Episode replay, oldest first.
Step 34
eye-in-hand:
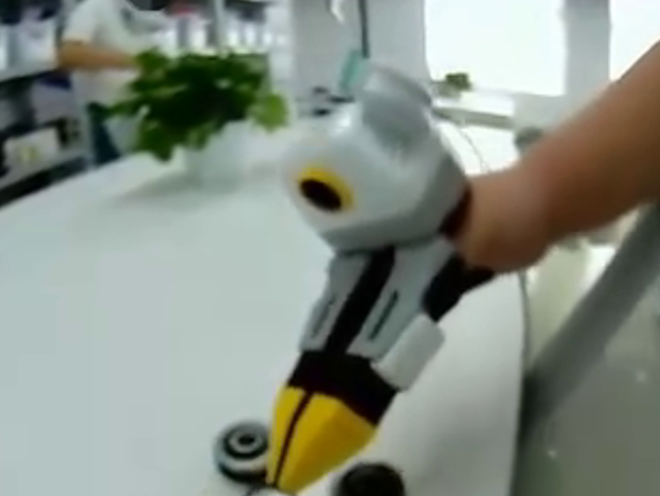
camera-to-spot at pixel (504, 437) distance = 0.28 m
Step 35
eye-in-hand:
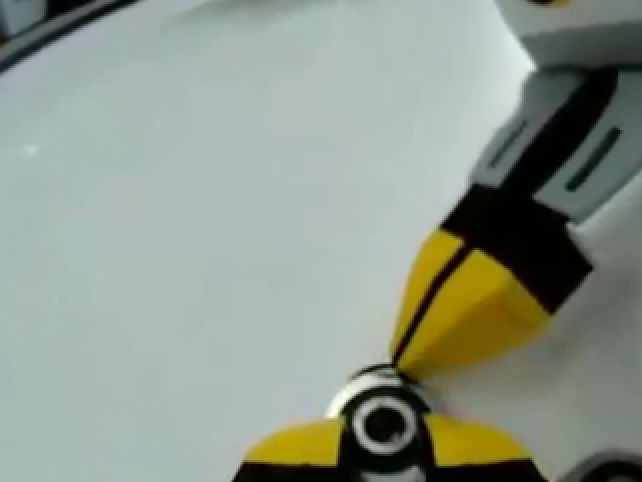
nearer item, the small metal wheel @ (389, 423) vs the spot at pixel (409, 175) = The small metal wheel @ (389, 423)
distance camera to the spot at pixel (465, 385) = 0.15 m
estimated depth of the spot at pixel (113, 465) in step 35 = 0.14 m
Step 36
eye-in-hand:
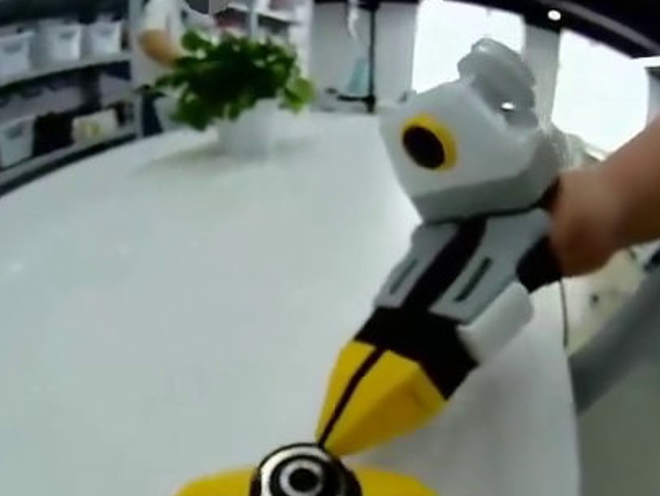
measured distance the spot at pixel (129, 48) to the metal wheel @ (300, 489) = 2.63 m
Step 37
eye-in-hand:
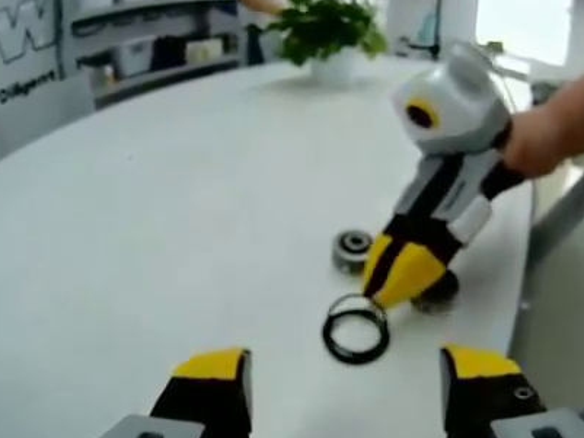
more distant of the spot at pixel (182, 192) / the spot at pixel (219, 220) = The spot at pixel (182, 192)
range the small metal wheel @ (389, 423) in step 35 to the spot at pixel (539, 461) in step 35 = 0.06 m
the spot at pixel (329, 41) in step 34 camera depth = 5.09 m
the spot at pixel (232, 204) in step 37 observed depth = 0.36 m
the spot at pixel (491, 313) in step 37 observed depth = 0.21 m
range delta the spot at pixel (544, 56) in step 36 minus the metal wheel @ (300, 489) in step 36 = 3.91 m
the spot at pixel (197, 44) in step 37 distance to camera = 2.20 m
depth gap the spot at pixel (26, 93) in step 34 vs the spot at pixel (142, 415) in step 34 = 2.06 m
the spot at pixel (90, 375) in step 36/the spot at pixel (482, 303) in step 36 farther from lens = The spot at pixel (90, 375) in step 36
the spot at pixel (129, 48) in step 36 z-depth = 1.81 m
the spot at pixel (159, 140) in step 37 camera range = 0.56 m
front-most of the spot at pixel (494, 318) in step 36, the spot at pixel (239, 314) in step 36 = The spot at pixel (494, 318) in step 36
